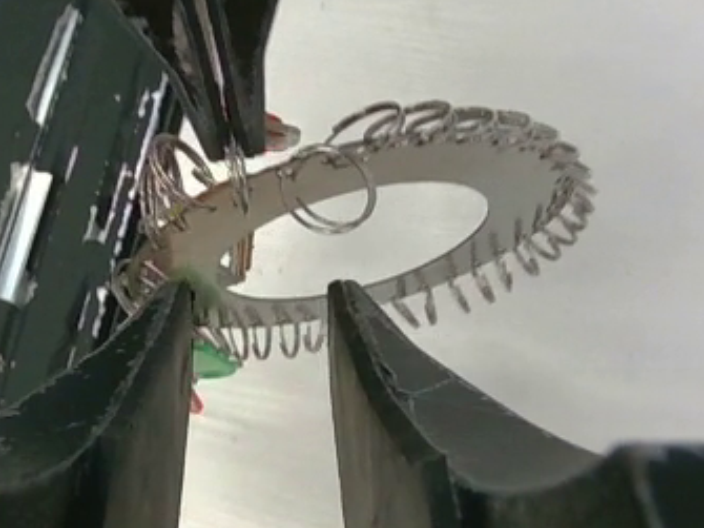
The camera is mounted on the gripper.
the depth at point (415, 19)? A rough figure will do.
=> Roughly 43 cm
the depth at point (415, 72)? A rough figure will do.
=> Roughly 42 cm
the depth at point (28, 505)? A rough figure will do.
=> Roughly 4 cm
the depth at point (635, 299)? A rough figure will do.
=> Roughly 39 cm
